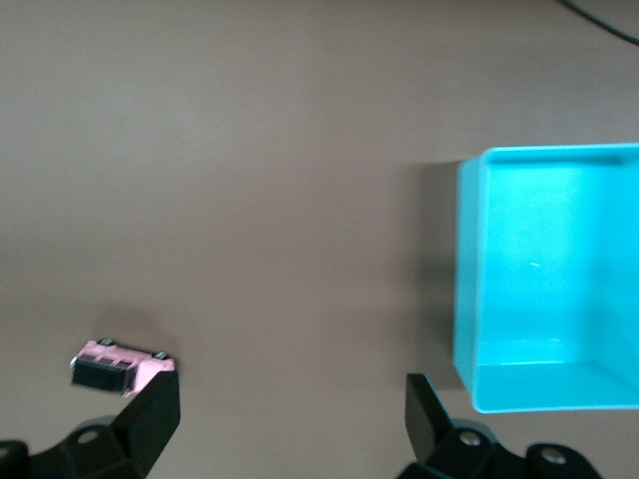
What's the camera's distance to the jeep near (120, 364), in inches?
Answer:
Approx. 20.4 in
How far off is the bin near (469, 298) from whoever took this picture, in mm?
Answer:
Approx. 492 mm
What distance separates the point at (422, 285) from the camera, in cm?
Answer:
Approx. 55.4 cm
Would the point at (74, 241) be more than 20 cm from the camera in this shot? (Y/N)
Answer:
Y
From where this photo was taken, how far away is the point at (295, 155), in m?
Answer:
Approx. 0.522 m
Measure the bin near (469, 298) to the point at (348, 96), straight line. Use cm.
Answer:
Approx. 30.7 cm
